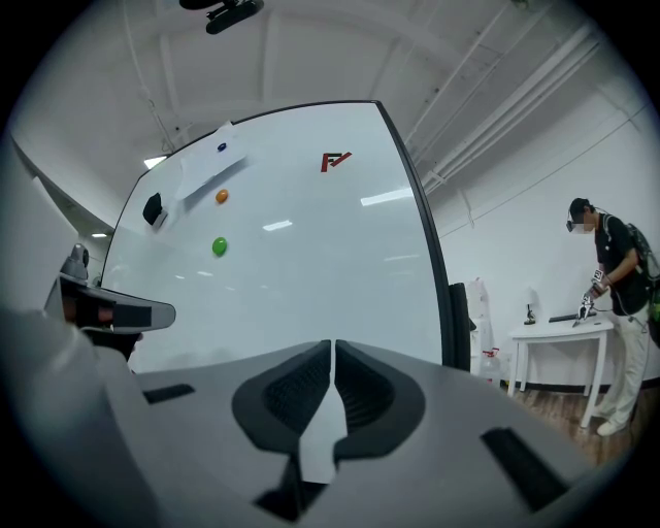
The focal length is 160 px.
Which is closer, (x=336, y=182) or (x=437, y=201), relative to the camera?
(x=336, y=182)

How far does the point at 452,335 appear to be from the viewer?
0.165 m

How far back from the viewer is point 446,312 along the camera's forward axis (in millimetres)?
177

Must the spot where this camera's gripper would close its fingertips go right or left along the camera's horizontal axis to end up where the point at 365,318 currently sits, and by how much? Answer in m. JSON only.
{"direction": "right", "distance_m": 0.048}

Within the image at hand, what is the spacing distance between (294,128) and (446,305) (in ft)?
1.651

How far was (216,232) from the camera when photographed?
0.806 feet

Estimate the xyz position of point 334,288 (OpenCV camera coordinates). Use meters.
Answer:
(0.002, 0.032, 0.202)

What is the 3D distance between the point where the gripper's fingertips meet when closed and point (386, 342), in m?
0.111

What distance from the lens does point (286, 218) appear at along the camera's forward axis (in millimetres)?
239

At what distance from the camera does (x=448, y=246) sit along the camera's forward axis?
219.3 centimetres

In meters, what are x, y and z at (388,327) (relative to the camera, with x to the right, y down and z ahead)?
(0.070, 0.080, 0.182)

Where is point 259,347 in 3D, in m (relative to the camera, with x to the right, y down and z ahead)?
(-0.099, 0.113, 0.185)

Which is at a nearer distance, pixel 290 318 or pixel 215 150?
pixel 290 318

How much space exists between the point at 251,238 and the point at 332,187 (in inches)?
6.34

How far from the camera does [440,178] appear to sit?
1.815m

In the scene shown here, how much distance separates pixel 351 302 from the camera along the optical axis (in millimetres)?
195

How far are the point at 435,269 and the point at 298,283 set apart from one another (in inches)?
7.56

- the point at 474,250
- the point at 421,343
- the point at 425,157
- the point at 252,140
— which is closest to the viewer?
the point at 421,343

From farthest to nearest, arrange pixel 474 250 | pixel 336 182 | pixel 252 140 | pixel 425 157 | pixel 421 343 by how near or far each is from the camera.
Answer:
pixel 425 157 > pixel 474 250 > pixel 252 140 > pixel 336 182 > pixel 421 343

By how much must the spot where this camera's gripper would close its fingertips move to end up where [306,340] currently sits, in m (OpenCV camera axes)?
(-0.026, 0.045, 0.078)

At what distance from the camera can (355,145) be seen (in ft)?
0.932

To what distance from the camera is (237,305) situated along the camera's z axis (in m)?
0.204

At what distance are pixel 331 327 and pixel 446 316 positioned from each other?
154 mm

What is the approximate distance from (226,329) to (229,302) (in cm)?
4.0

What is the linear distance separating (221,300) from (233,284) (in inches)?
1.33

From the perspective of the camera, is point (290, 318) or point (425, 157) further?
point (425, 157)

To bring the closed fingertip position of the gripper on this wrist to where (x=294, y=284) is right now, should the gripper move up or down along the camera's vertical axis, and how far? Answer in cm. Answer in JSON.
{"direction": "up", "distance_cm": 2.5}
